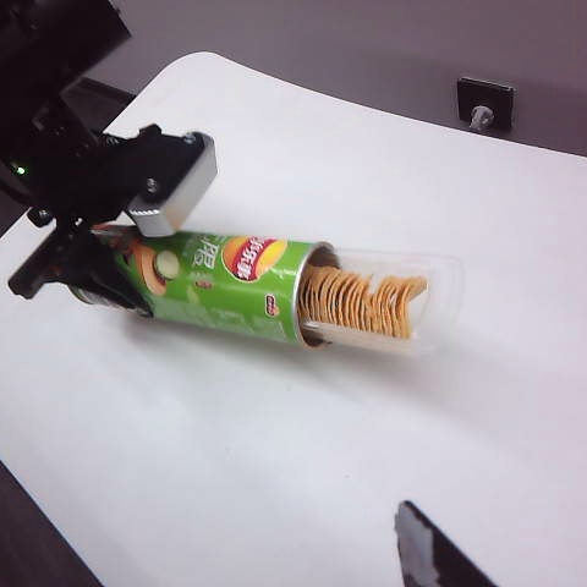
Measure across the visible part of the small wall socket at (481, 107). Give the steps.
Physical size ~ 8.7 cm
Edges: (457, 103), (512, 113)
Size in pixels = sqrt((512 - 457)**2 + (113 - 103)**2) = 56 px
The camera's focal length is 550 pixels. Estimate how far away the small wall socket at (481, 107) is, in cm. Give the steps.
Distance from the camera = focal length * physical size / size in pixels = 550 * 8.7 / 56 = 85.4 cm
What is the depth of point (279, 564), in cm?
33.8
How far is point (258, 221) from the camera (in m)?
0.50
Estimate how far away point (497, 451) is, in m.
0.33
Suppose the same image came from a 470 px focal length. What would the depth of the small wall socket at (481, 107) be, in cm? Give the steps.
Distance from the camera = focal length * physical size / size in pixels = 470 * 8.7 / 56 = 73.0 cm
